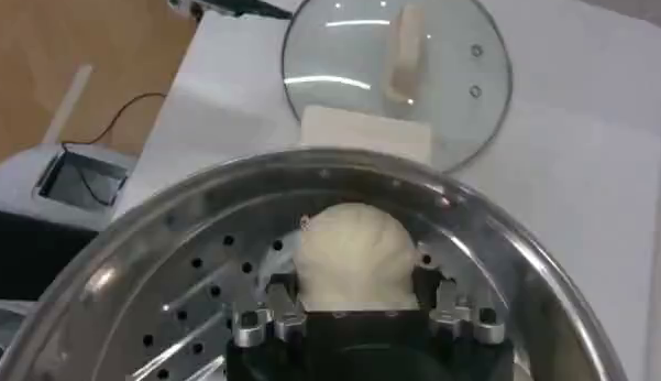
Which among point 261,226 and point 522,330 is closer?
point 522,330

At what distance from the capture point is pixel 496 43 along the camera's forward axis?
17.31 inches

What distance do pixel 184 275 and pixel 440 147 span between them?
298mm

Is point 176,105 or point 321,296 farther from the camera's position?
point 176,105

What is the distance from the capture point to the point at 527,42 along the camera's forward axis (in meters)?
0.447

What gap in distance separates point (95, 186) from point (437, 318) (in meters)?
1.091

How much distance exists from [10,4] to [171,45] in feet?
1.966

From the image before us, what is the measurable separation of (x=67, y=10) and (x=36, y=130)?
47.0 cm

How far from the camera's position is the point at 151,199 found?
178mm

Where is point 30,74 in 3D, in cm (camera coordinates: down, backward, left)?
(-40.5, -129.7, 105.0)

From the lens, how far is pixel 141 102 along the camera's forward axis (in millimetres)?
1283

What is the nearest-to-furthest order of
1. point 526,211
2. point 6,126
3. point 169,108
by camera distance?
point 526,211
point 169,108
point 6,126

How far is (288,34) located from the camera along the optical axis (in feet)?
1.515

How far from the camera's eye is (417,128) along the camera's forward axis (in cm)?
21.6

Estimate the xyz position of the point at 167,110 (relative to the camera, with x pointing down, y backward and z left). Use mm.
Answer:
(-95, -439, 194)

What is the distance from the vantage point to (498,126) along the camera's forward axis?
413 mm

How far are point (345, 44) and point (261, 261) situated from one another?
0.319 meters

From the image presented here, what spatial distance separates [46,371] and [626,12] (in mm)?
705

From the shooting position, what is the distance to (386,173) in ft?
0.616

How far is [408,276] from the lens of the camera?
192 mm

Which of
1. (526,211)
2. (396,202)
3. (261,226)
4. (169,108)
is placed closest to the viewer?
(396,202)

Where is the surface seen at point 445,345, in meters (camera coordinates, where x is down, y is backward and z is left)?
(0.054, -0.126, -0.041)

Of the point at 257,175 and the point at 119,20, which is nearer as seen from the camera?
the point at 257,175
